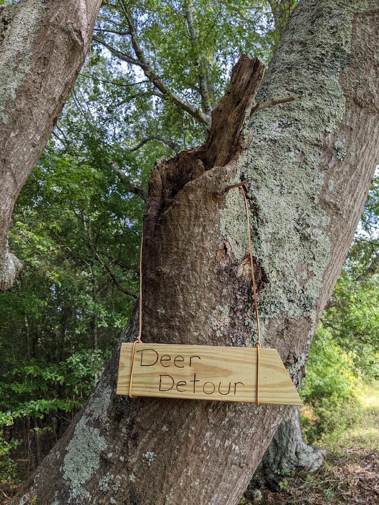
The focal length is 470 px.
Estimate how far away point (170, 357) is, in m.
1.02
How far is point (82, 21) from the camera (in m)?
1.52
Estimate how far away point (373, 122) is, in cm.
126.0
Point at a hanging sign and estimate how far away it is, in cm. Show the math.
Position in the image: (207, 365)
Opposite edges: (119, 365), (283, 365)
Size in the image = 283 − 119 = 164 px
True size ≈ 35.5 cm
Depth = focal length × true size / size in the image = 470 × 35.5 / 164 = 101.7 cm
